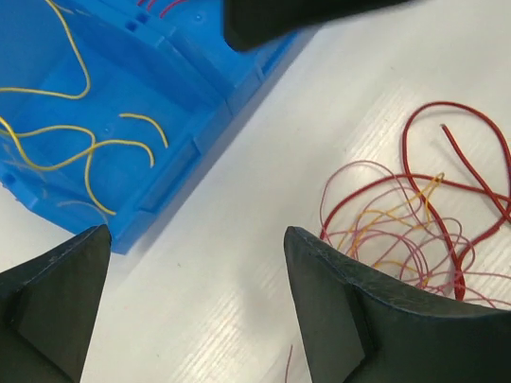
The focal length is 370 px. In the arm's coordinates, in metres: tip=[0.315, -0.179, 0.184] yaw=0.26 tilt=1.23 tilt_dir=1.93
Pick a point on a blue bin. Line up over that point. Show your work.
Blue bin: pixel (44, 66)
Where the gripper would land: (262, 275)
Error right in the image ≈ -0.221 m
Error up in the image ≈ 0.231 m
Image right, in the arm's axes = (cos(yaw), sin(yaw)) = (cos(0.26), sin(0.26)) = (0.966, 0.257)
Image up, in the arm's axes = (-sin(yaw), cos(yaw)) = (-0.257, 0.966)
Move = error right × image right + error up × image up = -0.221 × (0.966, 0.257) + 0.231 × (-0.257, 0.966) = (-0.273, 0.166) m
Goal = tip + move = (0.315, -0.179) + (-0.273, 0.166) = (0.042, -0.013) m
Length of the move = √((-0.273)² + 0.166²) = 0.320 m
Lined up to begin with (within 0.02 m)? 0.320 ≥ 0.02, so no
